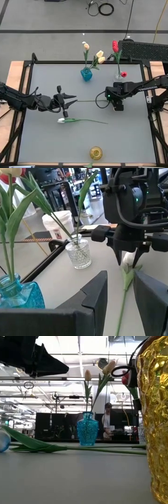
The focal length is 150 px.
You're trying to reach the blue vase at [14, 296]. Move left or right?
left

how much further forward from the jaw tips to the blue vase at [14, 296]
~4.9 inches

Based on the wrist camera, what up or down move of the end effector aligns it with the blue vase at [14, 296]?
down: 4.1 inches

